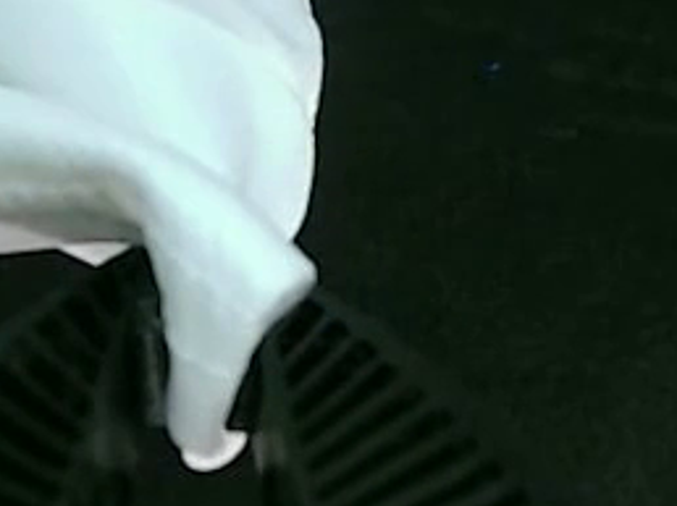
Quick one: depth of the spot at pixel [53, 326]?

11.4 centimetres

Please report the distance between the lens and the spot at pixel [93, 433].

10.3 centimetres

So how far away from us is the spot at pixel [457, 271] in this picture?

19.6 centimetres

Find the depth of the spot at pixel [465, 426].

10.3 centimetres

Is the spot at pixel [3, 465] nearer the camera than the spot at pixel [568, 98], or is it the reverse?

the spot at pixel [3, 465]

Quick one: depth of the spot at pixel [541, 368]?

20.2 centimetres

